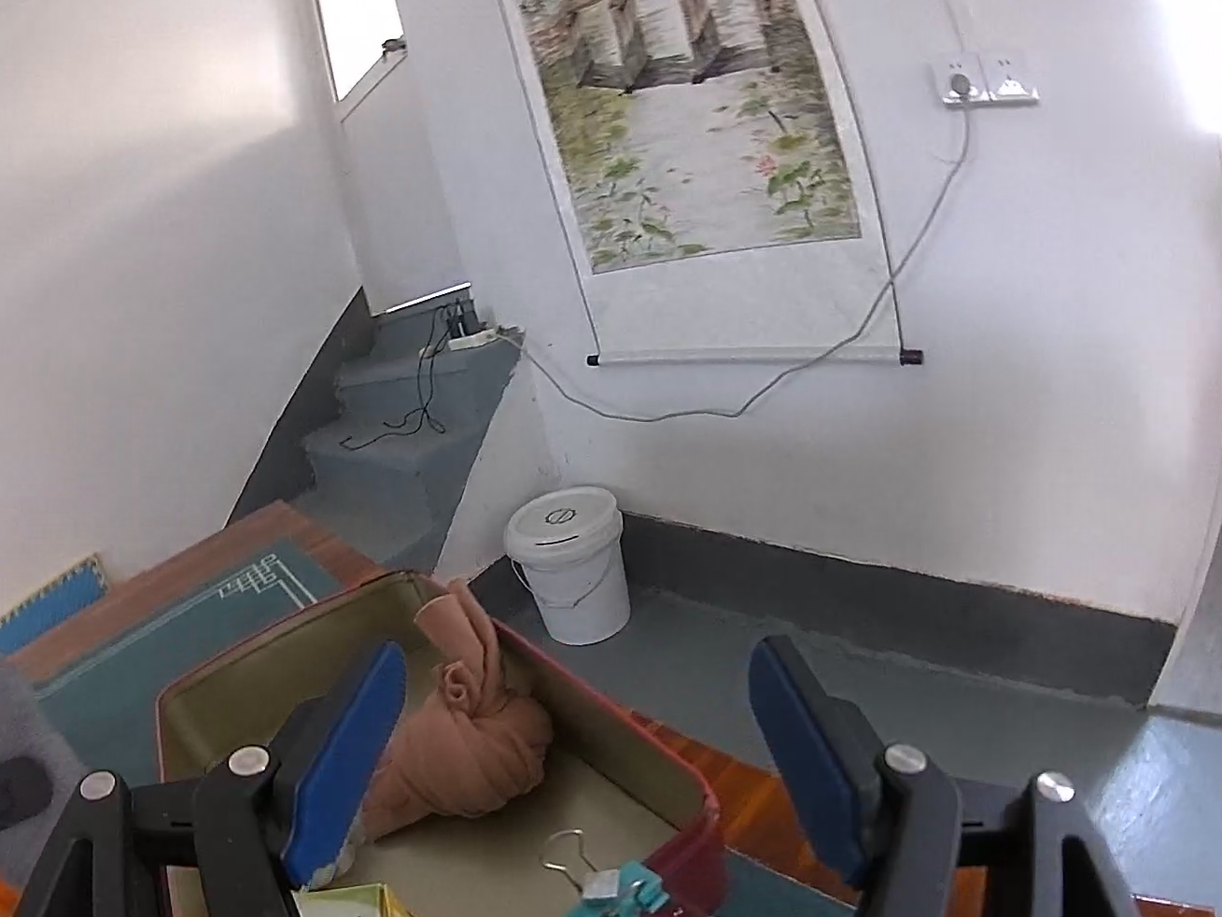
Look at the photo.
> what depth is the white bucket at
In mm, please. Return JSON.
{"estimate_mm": 1402}
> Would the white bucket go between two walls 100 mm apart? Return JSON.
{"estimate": false}
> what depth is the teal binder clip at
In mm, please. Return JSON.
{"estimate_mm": 114}
